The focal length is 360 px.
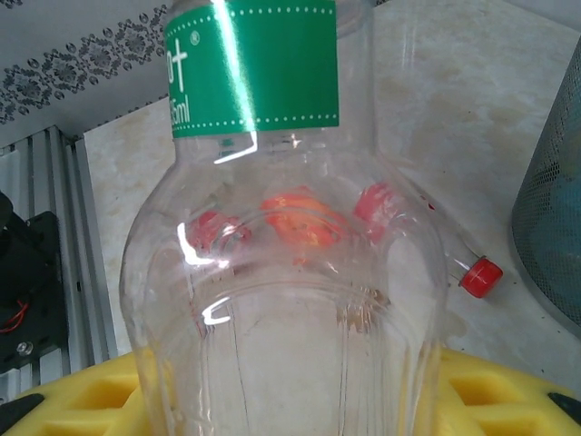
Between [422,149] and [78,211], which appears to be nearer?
[422,149]

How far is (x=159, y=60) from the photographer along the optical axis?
60.9 cm

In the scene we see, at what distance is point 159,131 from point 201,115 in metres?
0.508

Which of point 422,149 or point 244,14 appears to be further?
point 422,149

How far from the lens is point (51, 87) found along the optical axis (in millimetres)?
563

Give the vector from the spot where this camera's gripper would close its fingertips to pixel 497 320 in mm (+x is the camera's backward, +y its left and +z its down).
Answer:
(-203, -173, 47)

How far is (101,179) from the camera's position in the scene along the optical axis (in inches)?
19.51

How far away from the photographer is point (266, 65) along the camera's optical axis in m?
0.068

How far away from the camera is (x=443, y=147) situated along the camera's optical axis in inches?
16.45

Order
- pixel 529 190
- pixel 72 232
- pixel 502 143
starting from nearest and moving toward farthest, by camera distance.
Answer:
pixel 529 190 → pixel 502 143 → pixel 72 232

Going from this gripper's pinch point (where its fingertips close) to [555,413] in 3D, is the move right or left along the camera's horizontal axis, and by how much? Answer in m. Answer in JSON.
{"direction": "right", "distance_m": 0.042}

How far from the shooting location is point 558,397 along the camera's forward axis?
62 millimetres

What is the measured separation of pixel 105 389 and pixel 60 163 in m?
0.582

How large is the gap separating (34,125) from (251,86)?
680mm

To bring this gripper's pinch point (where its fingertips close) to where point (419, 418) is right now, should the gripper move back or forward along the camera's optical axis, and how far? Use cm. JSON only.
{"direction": "back", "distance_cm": 3.6}

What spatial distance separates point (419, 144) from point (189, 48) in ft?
1.307

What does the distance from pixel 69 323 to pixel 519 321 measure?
428mm

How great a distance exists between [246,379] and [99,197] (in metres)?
0.482

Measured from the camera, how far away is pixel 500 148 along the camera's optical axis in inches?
15.81

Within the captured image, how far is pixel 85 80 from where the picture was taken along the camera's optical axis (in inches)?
22.75

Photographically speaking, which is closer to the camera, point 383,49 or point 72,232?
point 72,232

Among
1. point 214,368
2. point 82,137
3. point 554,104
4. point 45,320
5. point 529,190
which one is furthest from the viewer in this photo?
point 82,137

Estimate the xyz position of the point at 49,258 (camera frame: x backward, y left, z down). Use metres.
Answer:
(-0.414, 0.282, 0.043)

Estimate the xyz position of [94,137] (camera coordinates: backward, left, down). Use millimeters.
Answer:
(-558, 309, -133)

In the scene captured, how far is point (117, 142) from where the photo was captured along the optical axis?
0.541 meters

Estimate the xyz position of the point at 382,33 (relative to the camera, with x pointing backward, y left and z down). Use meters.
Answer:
(-0.587, -0.152, -0.312)

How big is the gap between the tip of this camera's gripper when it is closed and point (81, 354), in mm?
335
